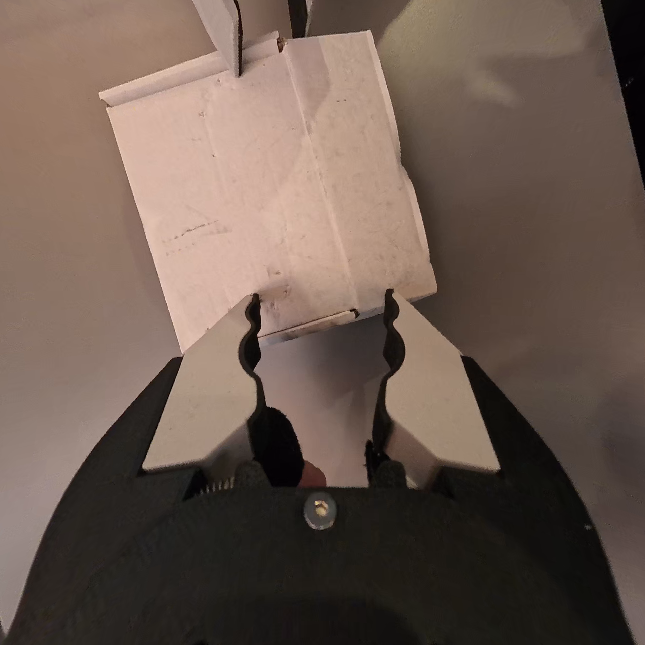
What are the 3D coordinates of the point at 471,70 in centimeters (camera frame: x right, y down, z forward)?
(10.2, -17.2, 18.5)

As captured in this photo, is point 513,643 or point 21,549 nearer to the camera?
point 513,643

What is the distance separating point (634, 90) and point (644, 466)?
262mm

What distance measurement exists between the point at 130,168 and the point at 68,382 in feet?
0.58

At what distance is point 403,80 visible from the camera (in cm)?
18.8

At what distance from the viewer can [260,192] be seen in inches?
5.83

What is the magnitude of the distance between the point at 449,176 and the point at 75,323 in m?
0.30

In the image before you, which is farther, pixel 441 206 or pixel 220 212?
pixel 441 206

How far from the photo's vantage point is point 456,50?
18.5 cm

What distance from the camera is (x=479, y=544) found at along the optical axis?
0.04 metres

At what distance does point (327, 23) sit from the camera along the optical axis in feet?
0.62

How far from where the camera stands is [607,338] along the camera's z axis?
7.45 inches

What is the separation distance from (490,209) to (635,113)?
117 mm

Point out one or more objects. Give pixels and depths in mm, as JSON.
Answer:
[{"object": "grey table", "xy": [70, 209], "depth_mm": 209}]

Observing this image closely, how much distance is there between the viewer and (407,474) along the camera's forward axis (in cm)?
6.8

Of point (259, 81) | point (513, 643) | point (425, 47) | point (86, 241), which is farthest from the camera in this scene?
point (86, 241)

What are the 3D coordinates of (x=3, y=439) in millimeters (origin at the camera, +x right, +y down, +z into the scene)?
(-263, 96, 223)

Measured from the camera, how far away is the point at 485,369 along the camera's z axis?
19.6 cm
